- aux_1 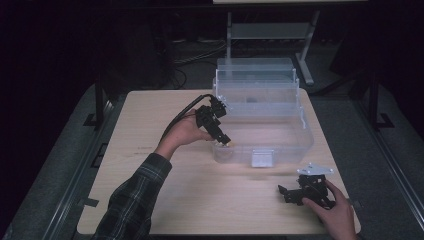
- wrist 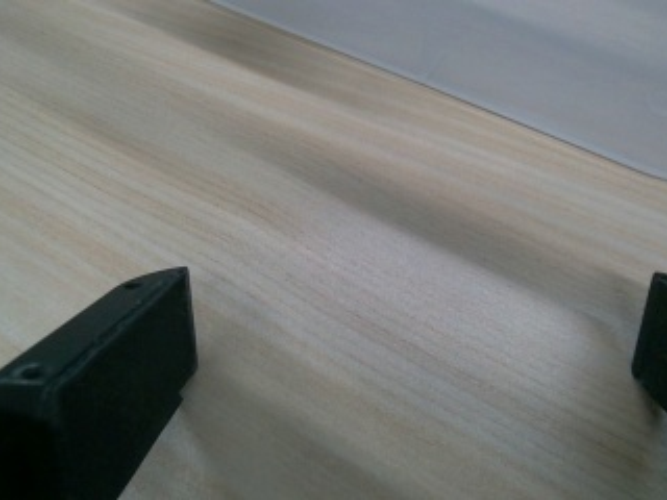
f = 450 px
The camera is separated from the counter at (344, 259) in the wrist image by 4.3 in.
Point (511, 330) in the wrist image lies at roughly 3.9 in from the camera.
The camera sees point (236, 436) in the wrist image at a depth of 3.7 in.
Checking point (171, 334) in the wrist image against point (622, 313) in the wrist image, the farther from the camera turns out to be point (622, 313) in the wrist image.
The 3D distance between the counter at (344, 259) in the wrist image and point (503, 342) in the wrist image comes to 1.6 in.
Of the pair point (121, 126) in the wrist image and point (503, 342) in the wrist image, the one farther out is point (121, 126) in the wrist image.
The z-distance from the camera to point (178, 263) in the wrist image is 4.5 in.
